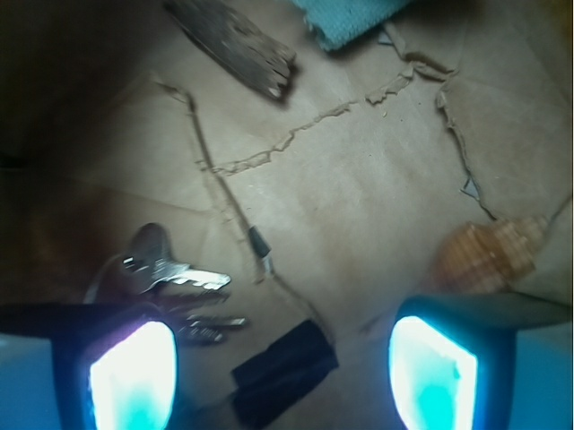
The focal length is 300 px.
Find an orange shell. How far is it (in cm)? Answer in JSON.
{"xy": [491, 256], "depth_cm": 10.4}
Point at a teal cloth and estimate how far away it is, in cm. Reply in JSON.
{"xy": [345, 15], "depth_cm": 11.4}
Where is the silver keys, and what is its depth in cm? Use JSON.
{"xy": [178, 273], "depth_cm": 14.1}
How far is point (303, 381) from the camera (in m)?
0.13
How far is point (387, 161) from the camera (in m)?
0.13
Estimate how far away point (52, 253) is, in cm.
14.6
